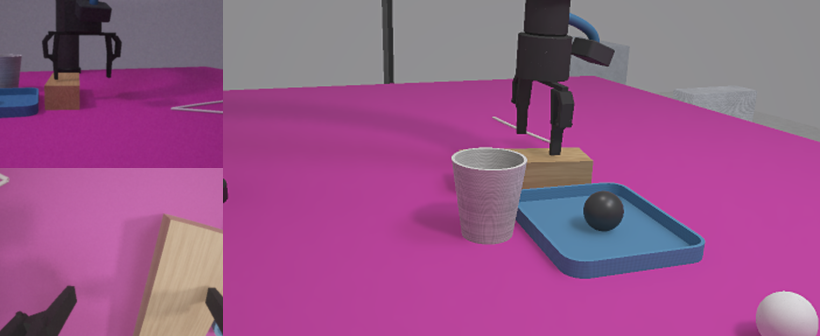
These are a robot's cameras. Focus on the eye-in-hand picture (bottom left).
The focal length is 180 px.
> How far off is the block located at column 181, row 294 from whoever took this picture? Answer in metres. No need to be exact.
The camera is 0.12 m from the block located at column 181, row 294.
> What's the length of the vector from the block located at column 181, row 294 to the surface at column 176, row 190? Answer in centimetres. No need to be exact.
Around 9 cm, point to point.
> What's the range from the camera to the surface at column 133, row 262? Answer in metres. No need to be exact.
That's 0.16 m.
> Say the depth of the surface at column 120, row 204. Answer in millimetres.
149 mm or so.
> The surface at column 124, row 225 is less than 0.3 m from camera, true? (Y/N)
Y
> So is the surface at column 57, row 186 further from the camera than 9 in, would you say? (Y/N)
N
